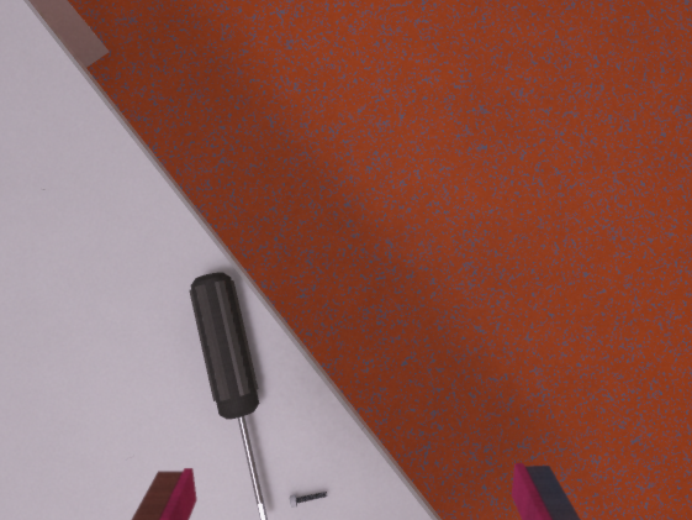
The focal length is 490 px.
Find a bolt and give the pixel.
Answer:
(306, 498)

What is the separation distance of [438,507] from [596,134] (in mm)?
765

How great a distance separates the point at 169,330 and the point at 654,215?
38.43 inches

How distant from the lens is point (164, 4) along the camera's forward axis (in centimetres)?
94.9

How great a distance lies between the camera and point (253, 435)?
0.250m

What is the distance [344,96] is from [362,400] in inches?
22.39

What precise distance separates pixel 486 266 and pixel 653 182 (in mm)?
374

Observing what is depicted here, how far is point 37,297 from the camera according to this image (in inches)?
10.00

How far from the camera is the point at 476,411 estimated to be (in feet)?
2.881

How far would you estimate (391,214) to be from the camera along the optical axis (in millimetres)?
916

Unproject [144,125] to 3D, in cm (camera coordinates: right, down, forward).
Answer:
(-37.2, -24.8, 91.9)

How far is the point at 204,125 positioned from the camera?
3.030 feet

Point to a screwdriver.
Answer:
[227,358]

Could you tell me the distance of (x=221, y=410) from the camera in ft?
0.765

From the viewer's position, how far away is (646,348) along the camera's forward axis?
904 millimetres

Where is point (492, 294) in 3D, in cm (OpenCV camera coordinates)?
(27.4, 6.5, 90.5)

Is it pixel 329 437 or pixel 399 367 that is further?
pixel 399 367

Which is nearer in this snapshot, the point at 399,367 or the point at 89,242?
the point at 89,242
